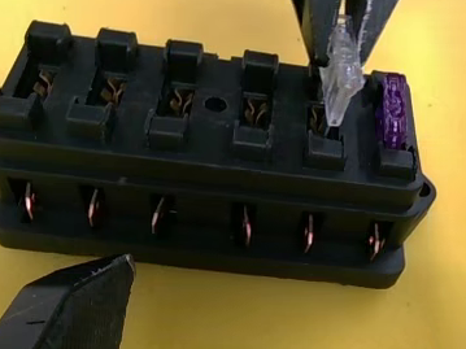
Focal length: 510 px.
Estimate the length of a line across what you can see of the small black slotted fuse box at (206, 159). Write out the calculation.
Physical span ≈ 5.0 cm
Edges: (194, 268), (218, 58)
Apparent span = √((218 - 194)² + (268 - 58)²) = 211 px
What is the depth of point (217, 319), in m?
0.11
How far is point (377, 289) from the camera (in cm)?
12.2
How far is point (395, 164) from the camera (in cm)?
10.2
